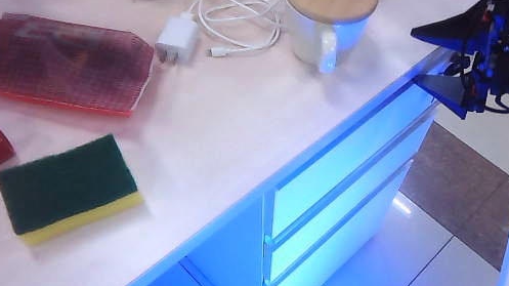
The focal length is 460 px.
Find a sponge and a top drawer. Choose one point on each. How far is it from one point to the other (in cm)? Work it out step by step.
Sponge: at (68, 188), depth ≈ 40.8 cm
Top drawer: at (349, 166), depth ≈ 66.5 cm
Difference in the image plane ≈ 26.9 cm
Depth difference = 66.5 − 40.8 = 25.7 cm
Total distance = √(difference in the image plane² + depth difference²) = √(26.9² + 25.7²) = 37.2 cm
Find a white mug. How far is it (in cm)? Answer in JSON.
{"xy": [327, 9], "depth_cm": 49.3}
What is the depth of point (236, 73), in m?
0.543
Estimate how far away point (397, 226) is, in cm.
139.4
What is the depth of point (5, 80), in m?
0.470
